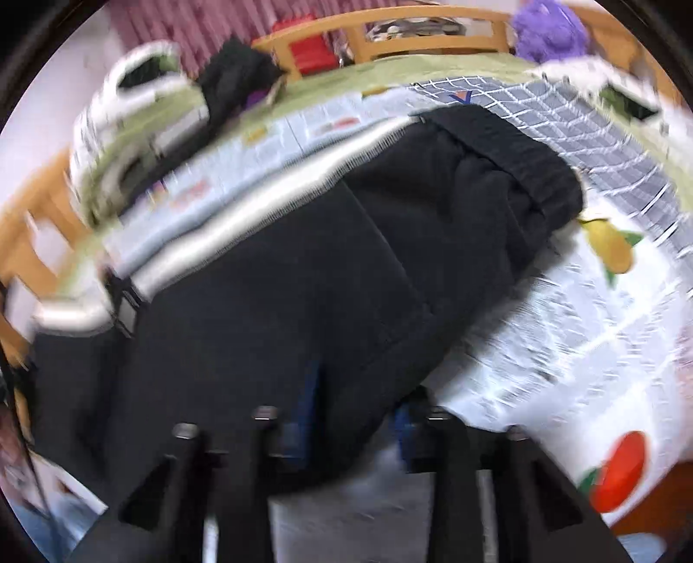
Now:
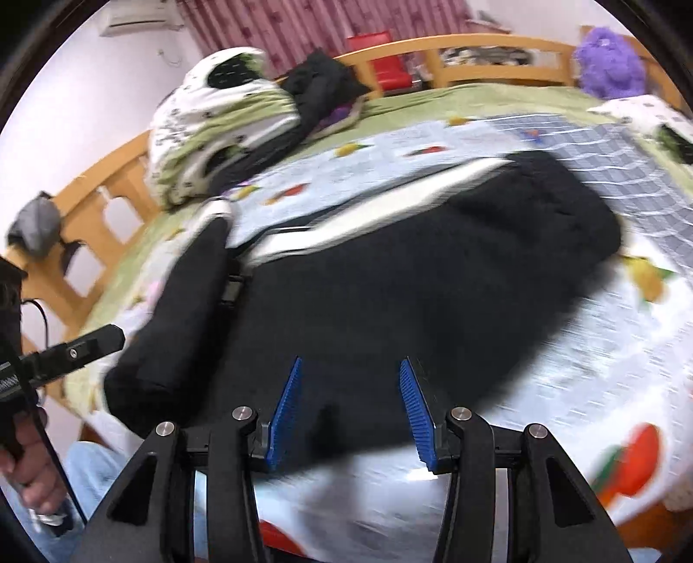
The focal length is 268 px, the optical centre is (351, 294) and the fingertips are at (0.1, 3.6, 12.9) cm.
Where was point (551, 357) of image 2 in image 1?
[497, 365]
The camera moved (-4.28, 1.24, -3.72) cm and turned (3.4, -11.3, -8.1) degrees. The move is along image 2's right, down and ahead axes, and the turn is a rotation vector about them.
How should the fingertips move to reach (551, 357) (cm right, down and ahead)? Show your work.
Match in image 1: (497, 365)
Lens distortion: too large to triangulate
Depth ~ 13.9 cm
Right of the camera ~ 13.4 cm
Down from the camera ~ 4.2 cm
From the fingertips = (right, down, depth) - fingertips = (13.4, 4.2, 13.9) - (0.1, 3.6, 12.9) = (13.3, 0.6, 1.0) cm
Between the fingers? no
